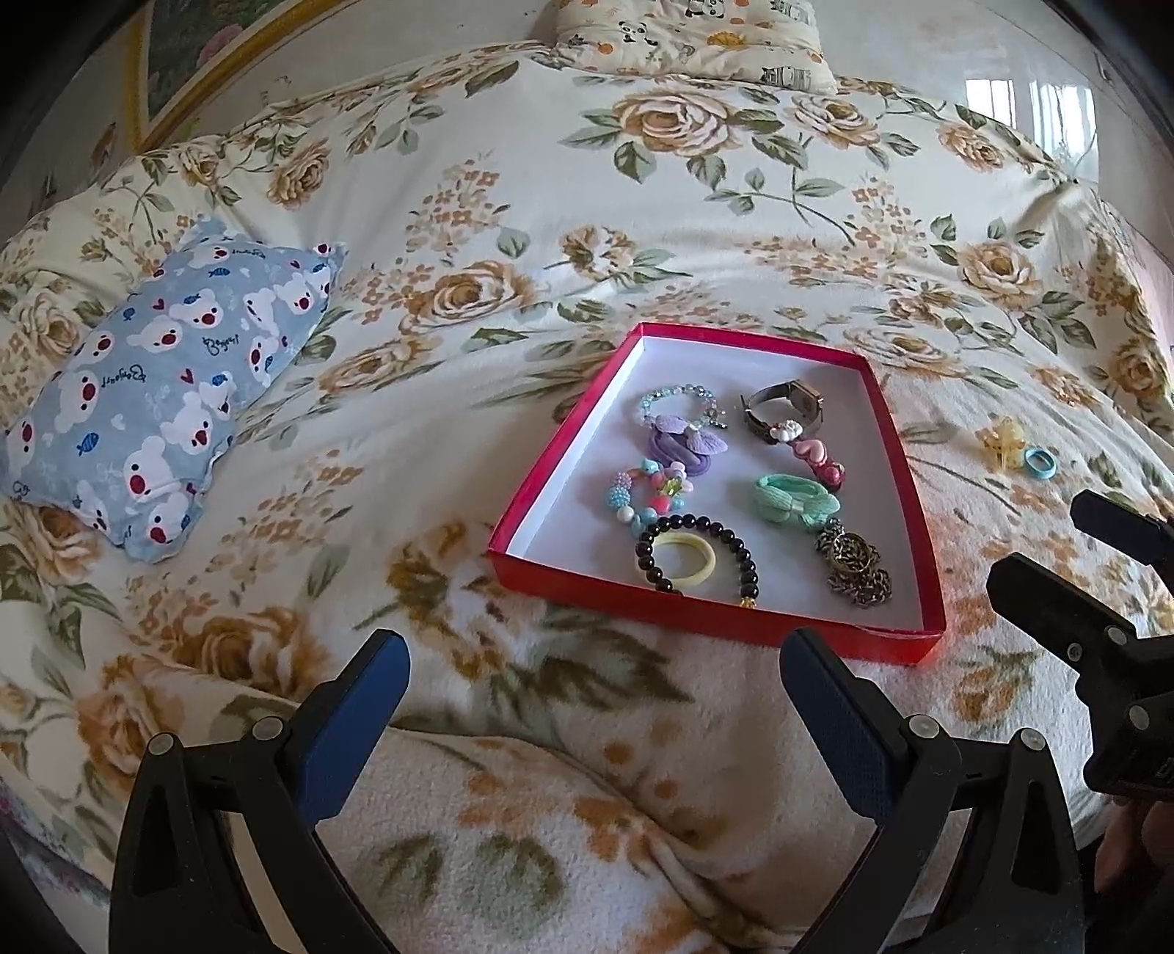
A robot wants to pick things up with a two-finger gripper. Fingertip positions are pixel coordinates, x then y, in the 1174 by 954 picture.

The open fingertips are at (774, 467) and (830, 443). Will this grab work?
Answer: Yes

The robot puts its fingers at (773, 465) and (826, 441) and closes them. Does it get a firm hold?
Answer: Yes

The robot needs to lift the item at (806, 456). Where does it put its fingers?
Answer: [[782, 470], [825, 442]]

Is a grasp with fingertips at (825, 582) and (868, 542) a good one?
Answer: No

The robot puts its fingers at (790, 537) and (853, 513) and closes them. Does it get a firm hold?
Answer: No

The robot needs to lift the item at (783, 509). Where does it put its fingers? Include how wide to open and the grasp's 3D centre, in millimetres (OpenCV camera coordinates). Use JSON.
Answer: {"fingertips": [[758, 484], [806, 545]], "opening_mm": 52, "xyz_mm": [102, 5, 234]}

